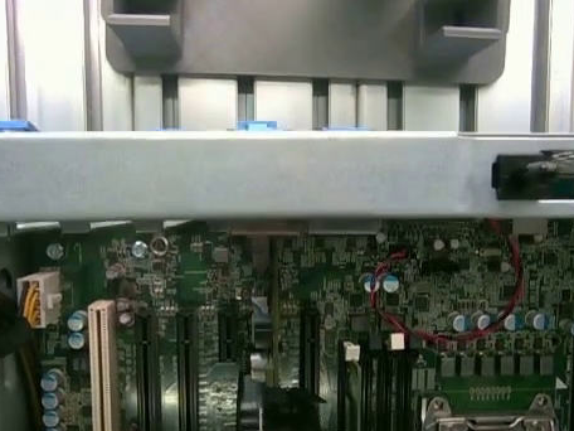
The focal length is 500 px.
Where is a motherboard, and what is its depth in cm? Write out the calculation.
Location: (248, 279)
Edge pixels: (42, 359), (571, 356)
Size in pixels = sqrt((571 - 42)^2 + (359 - 356)^2) = 529 px
Actual size ≈ 27.3 cm
Distance = focal length * actual size / size in pixels = 500 * 27.3 / 529 = 25.8 cm
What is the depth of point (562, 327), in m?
0.256
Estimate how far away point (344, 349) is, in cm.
24.6
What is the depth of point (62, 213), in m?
0.095
